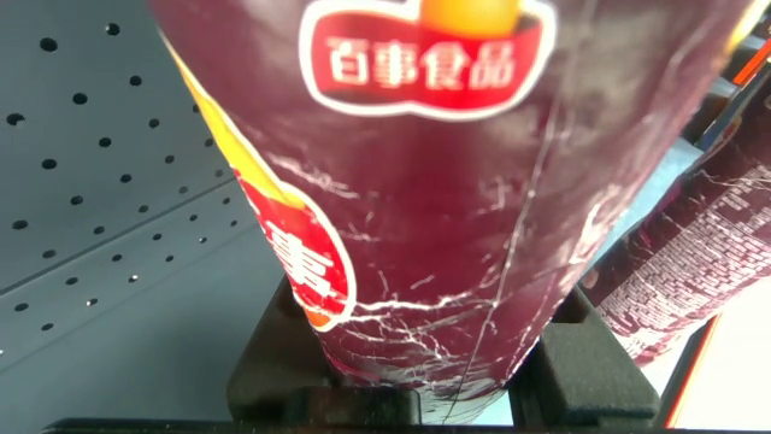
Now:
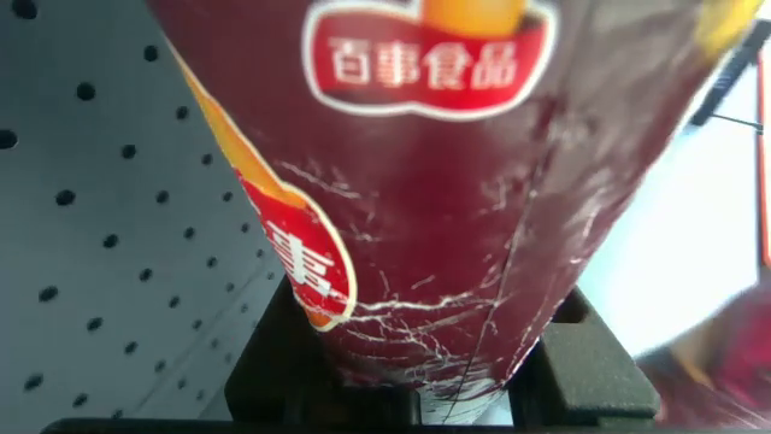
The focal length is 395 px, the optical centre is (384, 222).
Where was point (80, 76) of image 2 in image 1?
out of view
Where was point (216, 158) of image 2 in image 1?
hidden
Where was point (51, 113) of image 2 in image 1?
out of view
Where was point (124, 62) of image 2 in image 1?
out of view
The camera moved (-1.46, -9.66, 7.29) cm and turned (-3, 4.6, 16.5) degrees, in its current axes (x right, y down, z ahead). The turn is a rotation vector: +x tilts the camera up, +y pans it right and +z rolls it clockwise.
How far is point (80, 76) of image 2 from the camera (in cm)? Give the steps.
Match in image 1: out of view, so can't triangulate
Depth by eye: about 11.7 cm
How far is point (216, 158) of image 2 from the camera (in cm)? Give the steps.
Match in image 1: hidden, so can't triangulate
Depth by eye: about 17.4 cm
